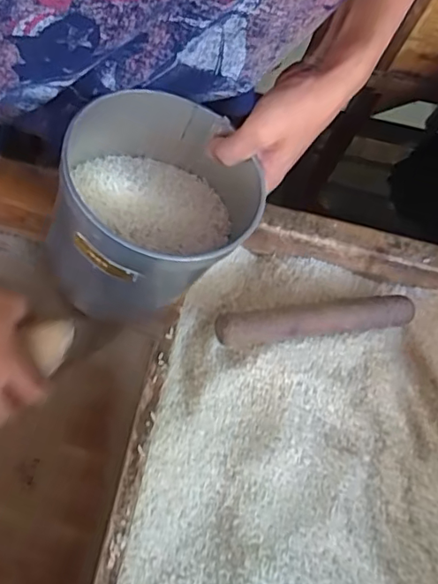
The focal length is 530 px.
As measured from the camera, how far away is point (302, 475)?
1.699 ft

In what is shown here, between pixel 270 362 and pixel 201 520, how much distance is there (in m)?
0.16

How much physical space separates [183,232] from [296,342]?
0.20m

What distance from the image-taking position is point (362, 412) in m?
0.55

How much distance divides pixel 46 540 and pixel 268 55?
55.0 centimetres

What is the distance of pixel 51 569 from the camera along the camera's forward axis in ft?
1.91

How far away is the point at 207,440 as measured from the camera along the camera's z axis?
1.646 feet

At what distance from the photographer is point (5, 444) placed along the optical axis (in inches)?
24.87

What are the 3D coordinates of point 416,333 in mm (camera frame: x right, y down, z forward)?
(198, 40, 602)

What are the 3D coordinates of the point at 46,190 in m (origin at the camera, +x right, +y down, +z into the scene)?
(-0.195, -0.114, 0.562)

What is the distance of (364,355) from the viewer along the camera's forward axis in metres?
0.57

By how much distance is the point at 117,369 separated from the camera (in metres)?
0.69

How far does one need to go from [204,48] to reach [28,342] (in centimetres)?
28.4

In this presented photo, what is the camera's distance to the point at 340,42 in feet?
1.25

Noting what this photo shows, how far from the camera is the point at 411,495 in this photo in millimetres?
529

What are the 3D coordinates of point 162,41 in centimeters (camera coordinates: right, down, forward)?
(-3.6, -15.2, 31.1)
